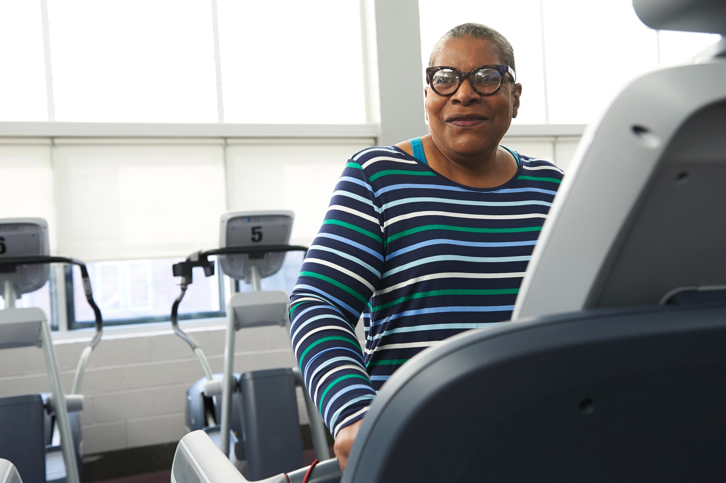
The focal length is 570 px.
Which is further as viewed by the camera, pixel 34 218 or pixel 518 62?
pixel 518 62

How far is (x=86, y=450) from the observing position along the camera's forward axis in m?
3.74

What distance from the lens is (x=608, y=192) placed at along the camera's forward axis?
1.09 feet

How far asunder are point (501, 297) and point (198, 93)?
3.90 m

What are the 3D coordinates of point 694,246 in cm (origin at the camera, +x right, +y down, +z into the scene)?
(21, 0, 37)

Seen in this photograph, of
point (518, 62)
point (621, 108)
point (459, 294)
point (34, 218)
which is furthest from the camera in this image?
point (518, 62)

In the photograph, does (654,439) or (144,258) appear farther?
(144,258)

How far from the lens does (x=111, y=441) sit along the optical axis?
12.3 feet

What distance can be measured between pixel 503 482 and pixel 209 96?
14.1 ft

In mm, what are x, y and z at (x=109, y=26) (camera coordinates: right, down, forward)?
(-1811, -1538, 4086)

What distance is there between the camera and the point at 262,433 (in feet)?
8.53

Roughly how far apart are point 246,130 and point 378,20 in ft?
4.32

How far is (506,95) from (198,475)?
720mm

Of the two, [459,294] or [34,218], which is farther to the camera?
[34,218]

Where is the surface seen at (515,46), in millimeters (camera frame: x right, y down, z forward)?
(1333, -1705, 5008)

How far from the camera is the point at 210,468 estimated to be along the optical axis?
2.22 feet

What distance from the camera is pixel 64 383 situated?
145 inches

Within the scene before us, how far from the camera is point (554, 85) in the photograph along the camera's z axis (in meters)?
5.12

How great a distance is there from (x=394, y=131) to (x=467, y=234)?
367 cm

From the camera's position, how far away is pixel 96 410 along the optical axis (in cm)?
374

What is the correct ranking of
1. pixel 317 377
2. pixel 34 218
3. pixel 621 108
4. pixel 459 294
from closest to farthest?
pixel 621 108 < pixel 317 377 < pixel 459 294 < pixel 34 218

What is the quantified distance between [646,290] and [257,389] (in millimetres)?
2468

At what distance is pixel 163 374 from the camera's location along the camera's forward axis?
3.87 meters
